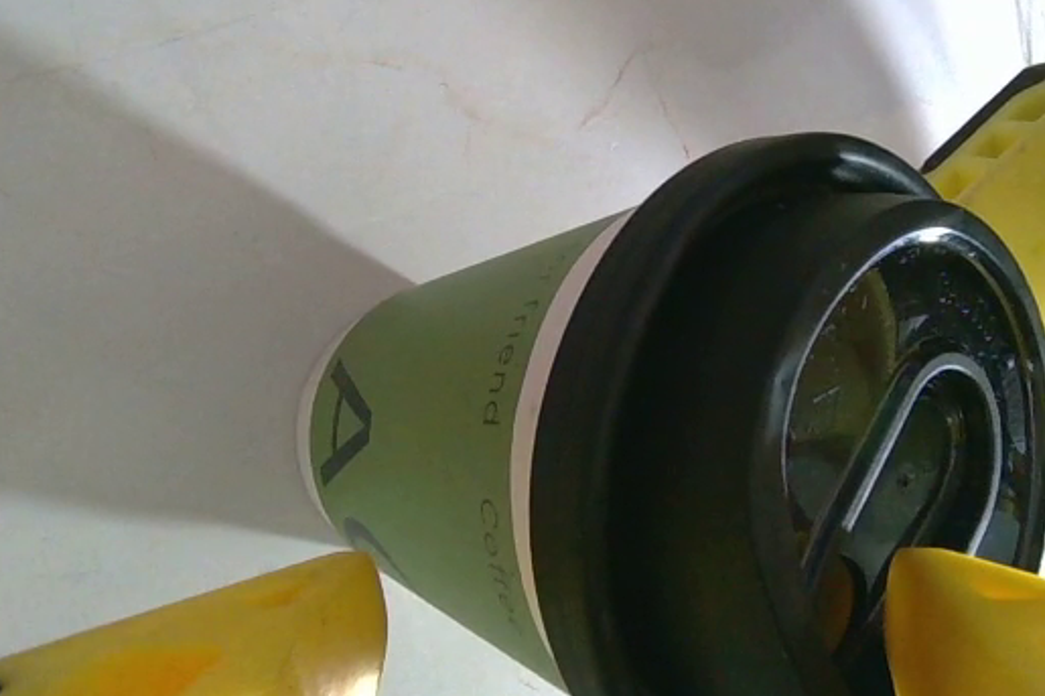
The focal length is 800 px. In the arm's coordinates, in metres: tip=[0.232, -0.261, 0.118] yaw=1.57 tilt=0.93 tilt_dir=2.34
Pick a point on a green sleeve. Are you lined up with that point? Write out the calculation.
Green sleeve: pixel (457, 439)
Spot straight below the gripper: (633, 592)
Gap right in the image ≈ -0.010 m
Gap up in the image ≈ 0.017 m
Image right, in the arm's axes = (cos(yaw), sin(yaw)) = (cos(1.57), sin(1.57)) = (0.001, 1.000)
Image up, in the arm's axes = (-sin(yaw), cos(yaw)) = (-1.000, 0.001)
Move = gap right × image right + gap up × image up = -0.010 × (0.001, 1.000) + 0.017 × (-1.000, 0.001) = (-0.017, -0.010) m
Goal = tip + move = (0.232, -0.261) + (-0.017, -0.010) = (0.215, -0.271) m
Length of the move = √((-0.017)² + (-0.010)²) = 0.01972 m
Lined up (within 0.02 m)? 0.01972 < 0.02, so yes
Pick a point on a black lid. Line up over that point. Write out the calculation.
Black lid: pixel (784, 421)
Spot straight below the gripper: (633, 592)
Gap right in the image ≈ -0.003 m
Gap up in the image ≈ 0.020 m
Image right, in the arm's axes = (cos(yaw), sin(yaw)) = (cos(1.57), sin(1.57)) = (0.001, 1.000)
Image up, in the arm's axes = (-sin(yaw), cos(yaw)) = (-1.000, 0.001)
Move = gap right × image right + gap up × image up = -0.003 × (0.001, 1.000) + 0.020 × (-1.000, 0.001) = (-0.020, -0.003) m
Goal = tip + move = (0.232, -0.261) + (-0.020, -0.003) = (0.212, -0.264) m
Length of the move = √((-0.020)² + (-0.003)²) = 0.02022 m
Already lined up (within 0.02 m)? 0.02022 ≥ 0.02, so no
